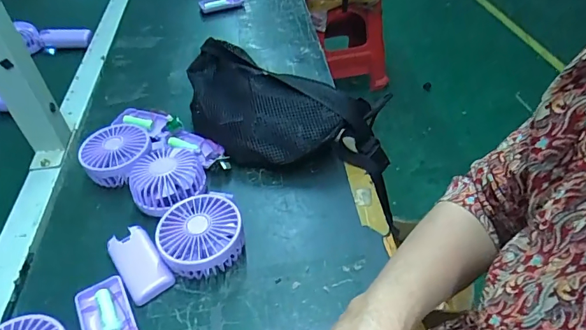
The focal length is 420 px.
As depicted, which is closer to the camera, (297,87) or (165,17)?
(297,87)

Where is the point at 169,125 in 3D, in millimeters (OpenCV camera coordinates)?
(-180, -57, 604)

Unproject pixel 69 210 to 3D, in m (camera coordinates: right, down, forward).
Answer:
(-0.275, 0.056, 0.511)

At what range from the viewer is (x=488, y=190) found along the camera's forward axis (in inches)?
14.15

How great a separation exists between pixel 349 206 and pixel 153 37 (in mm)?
588

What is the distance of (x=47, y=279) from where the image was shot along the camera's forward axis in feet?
1.458

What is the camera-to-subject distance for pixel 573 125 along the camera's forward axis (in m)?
0.252

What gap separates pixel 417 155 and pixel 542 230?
1.484 m

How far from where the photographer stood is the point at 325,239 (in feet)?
1.490

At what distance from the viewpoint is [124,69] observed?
2.552 feet

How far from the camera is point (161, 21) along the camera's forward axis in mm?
895

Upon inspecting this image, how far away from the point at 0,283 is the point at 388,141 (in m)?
1.466

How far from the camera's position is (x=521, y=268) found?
27.5 cm

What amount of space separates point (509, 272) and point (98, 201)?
1.569 feet

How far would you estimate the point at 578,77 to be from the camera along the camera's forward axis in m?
0.250

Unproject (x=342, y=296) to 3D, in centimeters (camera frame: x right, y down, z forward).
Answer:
(4.8, 12.8, 40.5)

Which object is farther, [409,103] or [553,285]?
[409,103]

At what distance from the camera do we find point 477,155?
1802 mm

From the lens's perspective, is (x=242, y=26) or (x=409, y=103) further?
(x=409, y=103)

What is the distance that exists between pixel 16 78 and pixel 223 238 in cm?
33.0

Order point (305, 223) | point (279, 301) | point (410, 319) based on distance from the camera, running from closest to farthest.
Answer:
point (410, 319)
point (279, 301)
point (305, 223)

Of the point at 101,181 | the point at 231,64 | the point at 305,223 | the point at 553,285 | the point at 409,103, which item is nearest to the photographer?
the point at 553,285

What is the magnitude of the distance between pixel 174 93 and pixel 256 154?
0.242m
